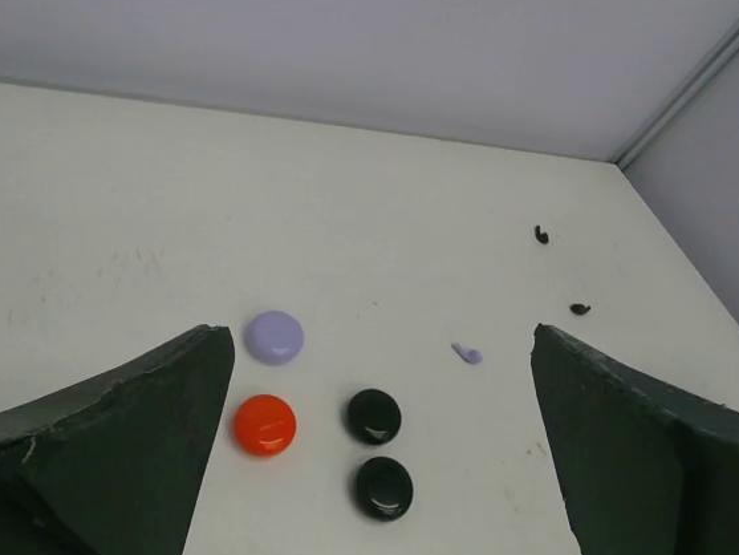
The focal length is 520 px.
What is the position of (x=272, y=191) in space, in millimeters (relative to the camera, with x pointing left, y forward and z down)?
(107, 580, -95)

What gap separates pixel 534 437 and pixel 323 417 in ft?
0.711

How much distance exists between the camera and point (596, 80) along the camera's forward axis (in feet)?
2.625

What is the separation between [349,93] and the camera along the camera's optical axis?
0.688 metres

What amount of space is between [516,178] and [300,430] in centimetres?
53.7

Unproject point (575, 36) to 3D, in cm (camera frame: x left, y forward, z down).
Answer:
(-28.9, 71.7, -33.8)

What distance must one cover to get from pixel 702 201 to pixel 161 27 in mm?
862

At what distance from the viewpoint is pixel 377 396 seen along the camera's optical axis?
45.3 cm

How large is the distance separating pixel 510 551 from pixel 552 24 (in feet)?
2.096

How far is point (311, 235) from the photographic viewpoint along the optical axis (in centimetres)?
56.1

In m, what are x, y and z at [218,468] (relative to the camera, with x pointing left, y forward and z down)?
(0.112, 0.386, 0.141)

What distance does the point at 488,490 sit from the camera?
1.501 feet

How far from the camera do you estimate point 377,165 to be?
0.680 metres

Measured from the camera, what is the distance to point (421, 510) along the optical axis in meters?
0.424

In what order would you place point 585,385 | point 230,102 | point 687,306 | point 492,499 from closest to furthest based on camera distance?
point 585,385
point 492,499
point 230,102
point 687,306

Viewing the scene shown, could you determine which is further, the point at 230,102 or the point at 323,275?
the point at 230,102

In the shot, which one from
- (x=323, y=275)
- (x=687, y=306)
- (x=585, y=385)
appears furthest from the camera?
(x=687, y=306)

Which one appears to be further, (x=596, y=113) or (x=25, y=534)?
(x=596, y=113)

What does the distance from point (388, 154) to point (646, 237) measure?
462 millimetres

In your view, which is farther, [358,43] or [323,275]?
[358,43]

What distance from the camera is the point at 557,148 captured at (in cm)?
90.9

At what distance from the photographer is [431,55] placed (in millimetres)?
676

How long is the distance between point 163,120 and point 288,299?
10.38 inches
